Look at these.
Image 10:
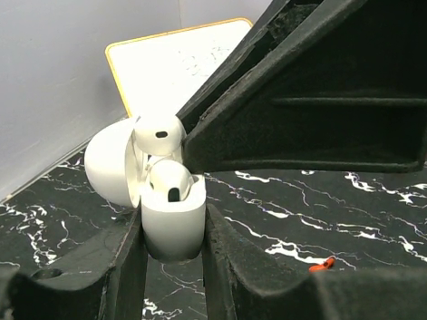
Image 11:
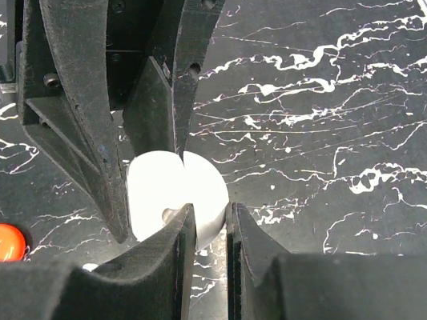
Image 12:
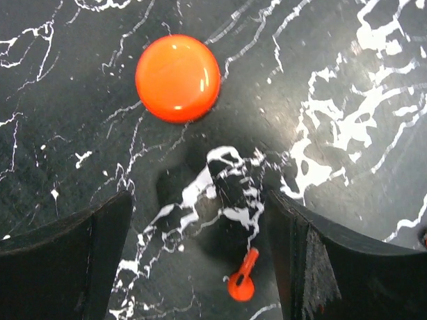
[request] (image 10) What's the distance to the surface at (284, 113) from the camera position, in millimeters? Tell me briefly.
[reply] It's roughly 121 millimeters from the lens.
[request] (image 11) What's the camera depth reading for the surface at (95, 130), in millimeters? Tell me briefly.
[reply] Somewhere near 132 millimeters.
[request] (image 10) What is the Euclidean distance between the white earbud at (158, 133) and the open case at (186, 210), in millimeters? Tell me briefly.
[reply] About 28 millimeters apart.
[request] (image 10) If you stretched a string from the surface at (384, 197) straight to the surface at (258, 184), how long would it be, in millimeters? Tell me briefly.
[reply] The distance is about 156 millimeters.
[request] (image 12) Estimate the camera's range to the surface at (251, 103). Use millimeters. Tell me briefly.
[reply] Roughly 167 millimeters.
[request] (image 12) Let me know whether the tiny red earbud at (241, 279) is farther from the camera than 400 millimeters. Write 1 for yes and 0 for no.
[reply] 0
